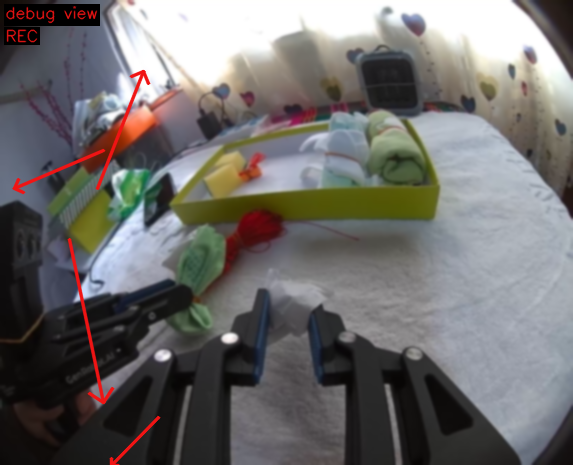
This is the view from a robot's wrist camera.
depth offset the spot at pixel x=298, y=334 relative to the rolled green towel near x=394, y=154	-5.4 centimetres
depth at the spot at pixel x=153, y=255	24.8 centimetres
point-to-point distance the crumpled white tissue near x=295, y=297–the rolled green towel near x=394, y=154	14.1 centimetres
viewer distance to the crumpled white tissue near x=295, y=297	9.9 centimetres
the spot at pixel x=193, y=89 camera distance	46.3 centimetres
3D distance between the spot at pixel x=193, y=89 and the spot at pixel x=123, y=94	25.9 centimetres
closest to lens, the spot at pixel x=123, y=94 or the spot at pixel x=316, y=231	The spot at pixel x=316, y=231
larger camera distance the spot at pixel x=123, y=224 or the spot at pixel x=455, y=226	The spot at pixel x=123, y=224
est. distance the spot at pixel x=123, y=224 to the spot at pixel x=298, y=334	45.8 centimetres
